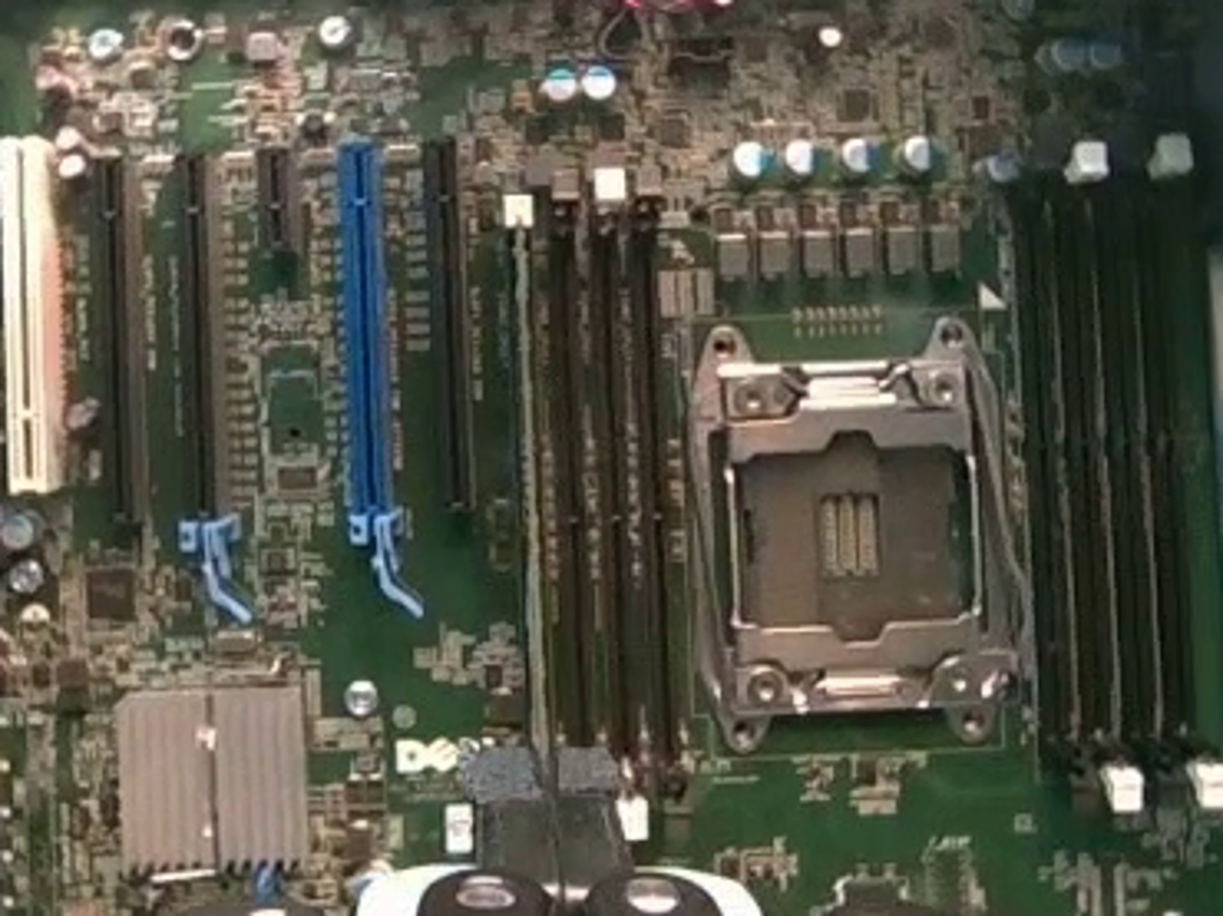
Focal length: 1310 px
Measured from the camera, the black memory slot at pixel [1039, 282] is 31.9 cm away.
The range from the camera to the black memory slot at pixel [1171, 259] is 32.0 cm.
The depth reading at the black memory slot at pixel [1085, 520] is 31.7 cm.
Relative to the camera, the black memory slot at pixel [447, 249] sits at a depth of 31.7 cm.
